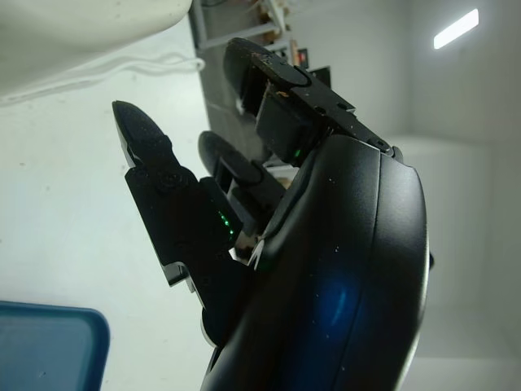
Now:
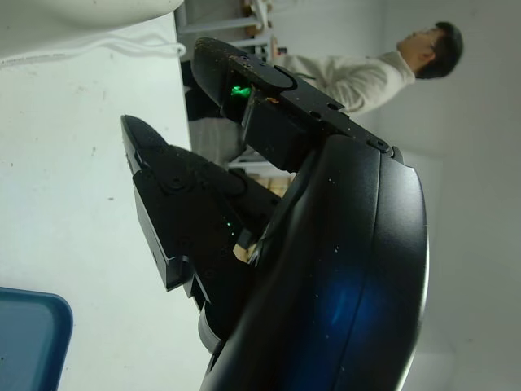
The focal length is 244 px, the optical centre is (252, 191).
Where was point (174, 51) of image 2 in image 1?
[194, 66]
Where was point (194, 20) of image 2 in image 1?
[213, 35]
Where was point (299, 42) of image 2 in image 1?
[319, 42]
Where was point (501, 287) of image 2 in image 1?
out of view
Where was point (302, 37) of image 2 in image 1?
[322, 35]
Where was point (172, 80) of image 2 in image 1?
[193, 94]
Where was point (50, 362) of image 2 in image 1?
[89, 375]
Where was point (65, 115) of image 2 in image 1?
[94, 137]
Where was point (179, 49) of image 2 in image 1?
[198, 63]
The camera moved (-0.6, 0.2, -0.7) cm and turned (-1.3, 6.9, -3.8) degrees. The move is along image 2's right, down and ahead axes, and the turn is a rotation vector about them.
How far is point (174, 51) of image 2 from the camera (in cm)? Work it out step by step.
In image 1: (194, 66)
Lens distortion: small
Corrected for the turn = (194, 66) rotated by (1.3, -6.9, 3.8) degrees = (170, 50)
Disparity in x = 170 - 174 = -4 px, too small to triangulate
Depth ≈ 41.4 cm
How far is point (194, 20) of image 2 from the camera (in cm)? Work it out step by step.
In image 1: (213, 35)
Lens distortion: small
Corrected for the turn = (213, 35) rotated by (1.3, -6.9, 3.8) degrees = (192, 20)
Disparity in x = 192 - 194 = -2 px, too small to triangulate
Depth ≈ 255.3 cm
